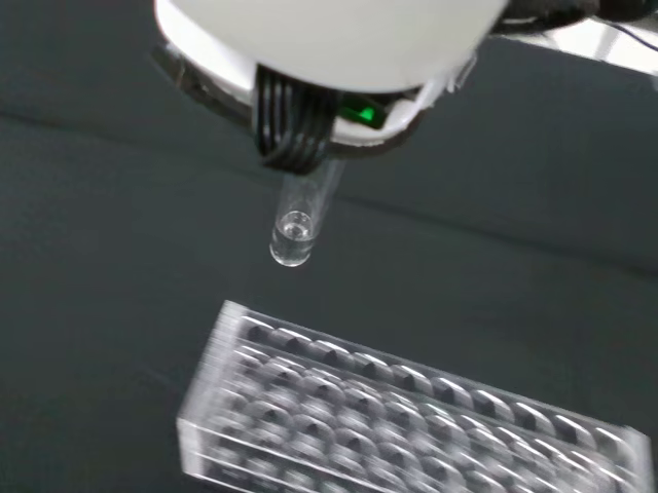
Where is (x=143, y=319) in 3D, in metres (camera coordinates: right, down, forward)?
(-0.135, 0.052, 0.451)

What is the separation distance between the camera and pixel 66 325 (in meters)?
0.440

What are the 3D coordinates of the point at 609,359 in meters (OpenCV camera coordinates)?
(0.216, 0.088, 0.493)

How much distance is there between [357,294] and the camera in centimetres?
49.4

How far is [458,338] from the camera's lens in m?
0.484

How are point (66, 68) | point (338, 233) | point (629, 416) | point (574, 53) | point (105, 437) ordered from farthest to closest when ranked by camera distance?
point (574, 53)
point (66, 68)
point (338, 233)
point (629, 416)
point (105, 437)

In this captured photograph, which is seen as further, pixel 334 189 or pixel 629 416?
pixel 334 189

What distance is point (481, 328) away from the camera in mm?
494

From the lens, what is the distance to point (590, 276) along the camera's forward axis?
547mm

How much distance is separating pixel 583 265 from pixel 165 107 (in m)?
0.410

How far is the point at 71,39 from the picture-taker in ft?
2.113

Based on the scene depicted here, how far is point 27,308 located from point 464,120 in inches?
17.75

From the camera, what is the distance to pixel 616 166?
25.65 inches

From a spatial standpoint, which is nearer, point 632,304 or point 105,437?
point 105,437

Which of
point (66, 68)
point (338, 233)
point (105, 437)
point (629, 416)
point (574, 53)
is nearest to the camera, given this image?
point (105, 437)

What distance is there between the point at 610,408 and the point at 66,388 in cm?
38.1

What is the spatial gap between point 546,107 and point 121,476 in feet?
1.861

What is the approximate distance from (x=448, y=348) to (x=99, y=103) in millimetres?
388

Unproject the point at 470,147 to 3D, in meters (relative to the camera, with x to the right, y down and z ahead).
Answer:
(0.140, -0.101, 0.636)

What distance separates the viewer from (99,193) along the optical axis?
20.46 inches

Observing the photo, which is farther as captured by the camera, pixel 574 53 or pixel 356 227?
pixel 574 53

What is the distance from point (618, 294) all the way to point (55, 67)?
0.559 meters

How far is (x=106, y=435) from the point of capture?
39.4cm
